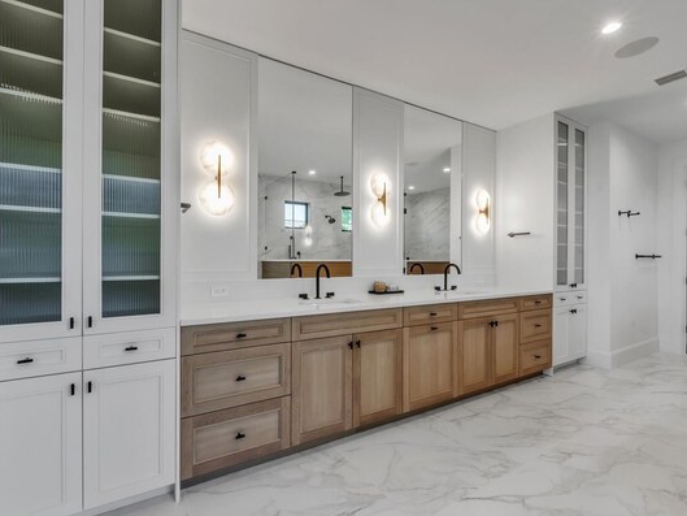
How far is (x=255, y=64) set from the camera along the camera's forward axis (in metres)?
2.87

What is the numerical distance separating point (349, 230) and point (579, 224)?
9.46 feet

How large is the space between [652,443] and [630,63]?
2.84 meters

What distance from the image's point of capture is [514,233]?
4.55 metres

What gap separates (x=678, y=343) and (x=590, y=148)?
287cm

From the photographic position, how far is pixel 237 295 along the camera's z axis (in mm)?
2754

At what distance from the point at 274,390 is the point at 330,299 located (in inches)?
39.9

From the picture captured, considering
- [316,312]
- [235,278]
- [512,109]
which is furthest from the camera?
[512,109]

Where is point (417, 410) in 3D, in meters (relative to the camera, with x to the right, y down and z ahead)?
(0.56, 1.17, 3.00)

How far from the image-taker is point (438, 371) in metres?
3.07

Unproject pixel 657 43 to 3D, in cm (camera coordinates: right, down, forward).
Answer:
(223, -153, 296)

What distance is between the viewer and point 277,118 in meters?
3.03

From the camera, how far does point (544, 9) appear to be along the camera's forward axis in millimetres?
2520

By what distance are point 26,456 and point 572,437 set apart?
3155mm

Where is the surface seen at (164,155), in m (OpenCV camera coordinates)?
(-0.89, -0.50, 1.86)

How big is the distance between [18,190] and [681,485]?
11.8 feet

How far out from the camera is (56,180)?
1.62 meters

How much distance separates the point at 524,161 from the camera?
452 centimetres

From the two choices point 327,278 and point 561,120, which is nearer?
point 327,278

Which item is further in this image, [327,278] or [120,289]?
[327,278]

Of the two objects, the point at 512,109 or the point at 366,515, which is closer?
the point at 366,515

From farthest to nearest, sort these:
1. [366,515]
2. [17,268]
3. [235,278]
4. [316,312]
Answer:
1. [235,278]
2. [316,312]
3. [366,515]
4. [17,268]

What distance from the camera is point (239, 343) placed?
208 centimetres
